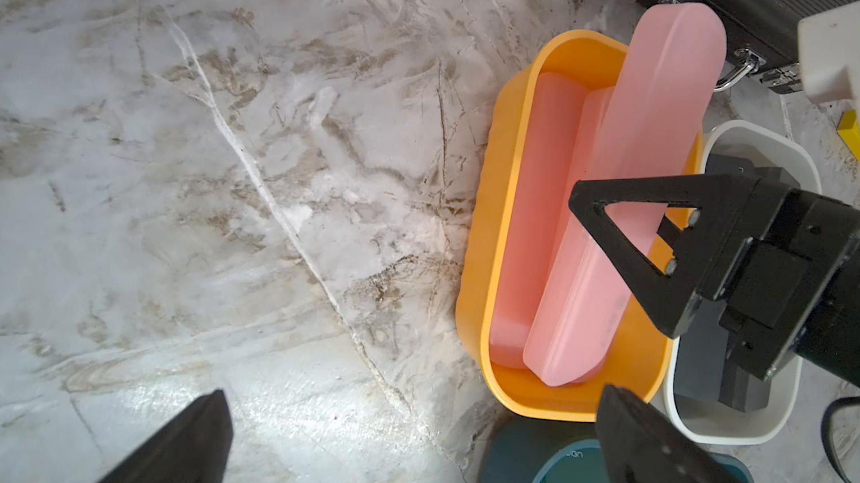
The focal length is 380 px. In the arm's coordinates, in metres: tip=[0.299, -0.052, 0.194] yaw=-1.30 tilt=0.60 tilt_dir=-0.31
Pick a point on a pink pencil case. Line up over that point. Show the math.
Pink pencil case: at (660, 122)
Where the gripper would land: (322, 279)
Gap right in the picture ≈ 0.159 m
Gap up in the picture ≈ 0.089 m
Picture right, in the arm's axes = (cos(yaw), sin(yaw)) = (cos(-1.30), sin(-1.30)) = (0.267, -0.964)
Picture up, in the arm's axes = (-sin(yaw), cos(yaw)) = (0.964, 0.267)
Move = gap right * picture right + gap up * picture up = 0.159 * (0.267, -0.964) + 0.089 * (0.964, 0.267) = (0.128, -0.130) m
Target = tip + move = (0.299, -0.052) + (0.128, -0.130) = (0.427, -0.182) m
Distance to move = sqrt(0.128^2 + (-0.130)^2) = 0.182 m
Lined up to begin with (within 0.02 m)? 0.182 >= 0.02, so no
